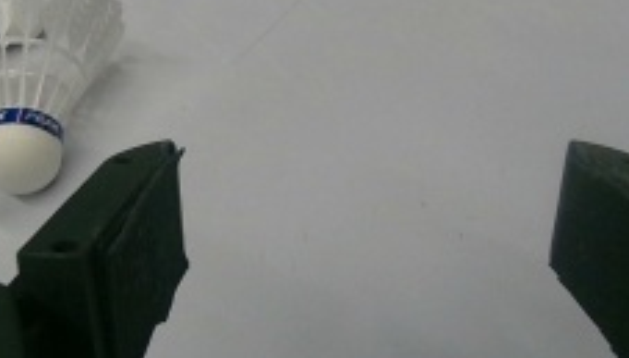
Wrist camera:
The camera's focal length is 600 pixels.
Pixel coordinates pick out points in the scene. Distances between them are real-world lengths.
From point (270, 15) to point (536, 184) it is 14.1 cm.
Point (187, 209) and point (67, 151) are 6.0 cm apart.
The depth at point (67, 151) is 21.6 cm.
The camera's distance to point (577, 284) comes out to 9.5 cm.
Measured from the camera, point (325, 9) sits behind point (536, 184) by 8.3 cm.
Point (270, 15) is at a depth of 26.1 cm.
